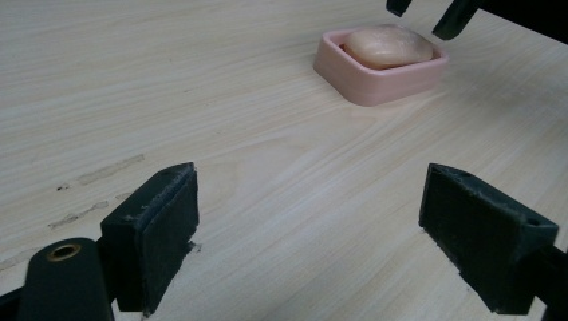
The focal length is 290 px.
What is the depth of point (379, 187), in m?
0.210
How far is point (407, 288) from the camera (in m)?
0.163
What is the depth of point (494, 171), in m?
0.239
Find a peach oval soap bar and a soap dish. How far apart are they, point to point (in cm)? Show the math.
Peach oval soap bar: at (385, 46), depth ≈ 27.1 cm
Soap dish: at (370, 87), depth ≈ 26.3 cm
Offset in the image plane ≈ 4.4 cm
Depth offset = 27.1 − 26.3 = 0.8 cm
Distance = √(offset in the image plane² + depth offset²) = √(4.4² + 0.8²) = 4.5 cm
